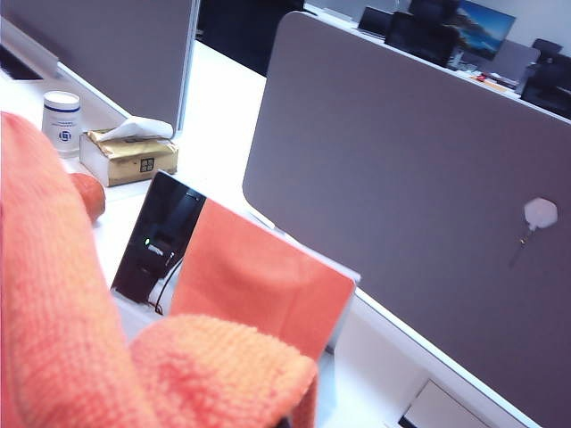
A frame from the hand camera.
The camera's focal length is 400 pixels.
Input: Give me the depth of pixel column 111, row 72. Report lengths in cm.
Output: 89.2 cm from the camera.
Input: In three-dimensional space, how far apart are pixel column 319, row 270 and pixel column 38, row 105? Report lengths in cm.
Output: Roughly 83.1 cm in a straight line.
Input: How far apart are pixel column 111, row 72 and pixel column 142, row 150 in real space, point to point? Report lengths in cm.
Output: Close to 31.3 cm.
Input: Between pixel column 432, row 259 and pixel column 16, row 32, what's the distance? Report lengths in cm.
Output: I get 123.0 cm.
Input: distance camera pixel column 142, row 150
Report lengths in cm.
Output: Roughly 69.6 cm.
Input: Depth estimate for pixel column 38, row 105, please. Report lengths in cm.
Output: The depth is 85.9 cm.
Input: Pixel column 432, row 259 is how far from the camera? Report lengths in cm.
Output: 51.8 cm.
